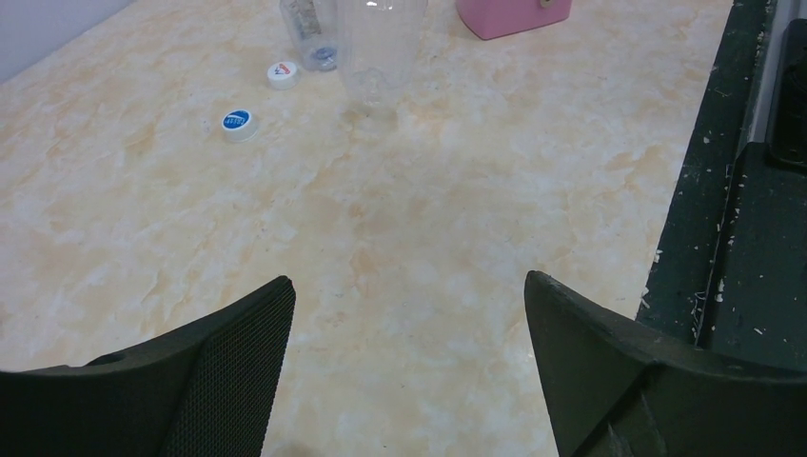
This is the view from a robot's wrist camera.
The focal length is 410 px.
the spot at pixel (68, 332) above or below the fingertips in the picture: Below.
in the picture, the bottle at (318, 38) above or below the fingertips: Above.
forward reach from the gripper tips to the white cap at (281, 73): 308 mm.
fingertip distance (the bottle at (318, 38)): 336 mm.
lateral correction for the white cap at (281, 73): Left 132 mm.
